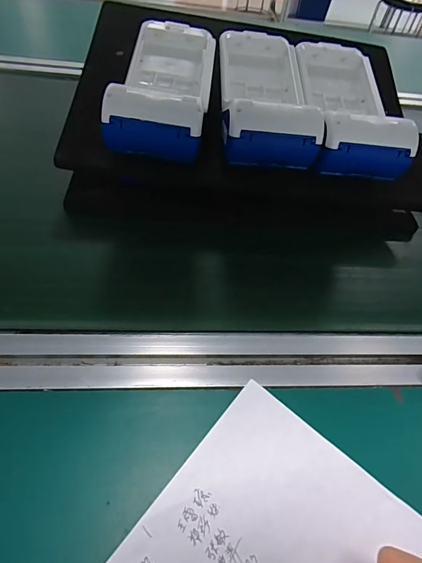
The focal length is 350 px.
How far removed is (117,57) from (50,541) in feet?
1.654

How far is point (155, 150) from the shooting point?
11.48 inches

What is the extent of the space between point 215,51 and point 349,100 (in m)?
0.148

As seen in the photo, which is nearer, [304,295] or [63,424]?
[304,295]

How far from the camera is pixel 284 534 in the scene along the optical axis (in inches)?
7.53

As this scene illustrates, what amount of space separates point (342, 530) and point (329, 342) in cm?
11.9

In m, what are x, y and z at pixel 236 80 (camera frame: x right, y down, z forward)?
(0.026, -0.204, 0.359)

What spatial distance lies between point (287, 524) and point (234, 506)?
0.030 metres

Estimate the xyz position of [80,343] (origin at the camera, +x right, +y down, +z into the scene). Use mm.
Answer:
(-92, 44, 251)

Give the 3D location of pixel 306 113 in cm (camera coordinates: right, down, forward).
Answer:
(7.7, -13.6, 28.7)

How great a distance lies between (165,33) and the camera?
0.366 metres

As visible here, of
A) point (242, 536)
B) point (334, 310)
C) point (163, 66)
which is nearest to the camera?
point (242, 536)

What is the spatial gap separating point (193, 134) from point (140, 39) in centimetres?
17.1

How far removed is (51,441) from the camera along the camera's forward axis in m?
0.383

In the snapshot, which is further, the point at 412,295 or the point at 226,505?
the point at 412,295

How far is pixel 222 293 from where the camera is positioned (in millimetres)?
303

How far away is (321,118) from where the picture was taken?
28.8 cm

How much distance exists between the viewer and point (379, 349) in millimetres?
271

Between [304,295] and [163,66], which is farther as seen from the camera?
[163,66]

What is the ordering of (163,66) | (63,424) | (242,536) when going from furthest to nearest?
(63,424) → (163,66) → (242,536)

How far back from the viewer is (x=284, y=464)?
21.1 centimetres

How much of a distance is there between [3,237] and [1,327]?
994 millimetres

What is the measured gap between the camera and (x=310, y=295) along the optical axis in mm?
301
